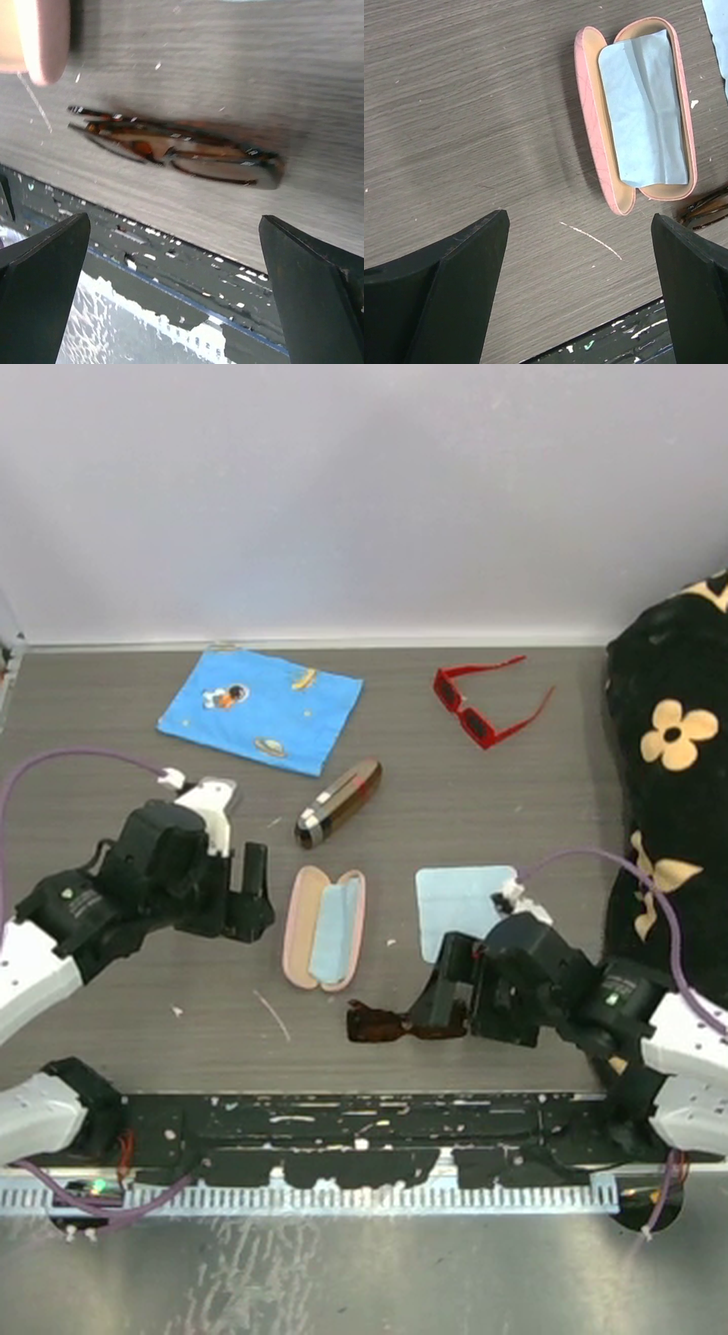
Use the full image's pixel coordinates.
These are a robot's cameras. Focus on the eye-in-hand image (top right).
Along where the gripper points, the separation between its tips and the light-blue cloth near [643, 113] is 0.147 metres.
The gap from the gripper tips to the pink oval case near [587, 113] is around 0.110 metres.
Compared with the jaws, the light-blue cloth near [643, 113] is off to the right.
